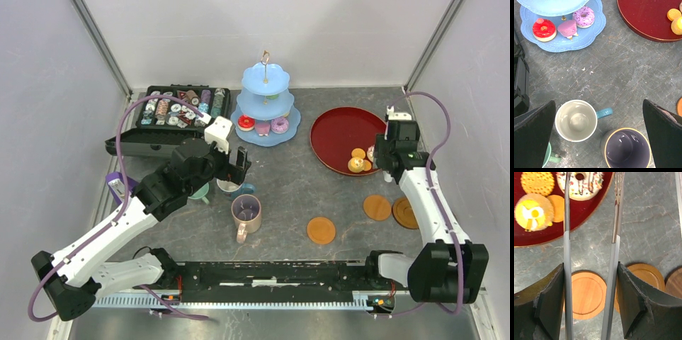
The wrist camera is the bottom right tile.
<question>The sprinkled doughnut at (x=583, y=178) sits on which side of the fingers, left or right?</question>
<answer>left</answer>
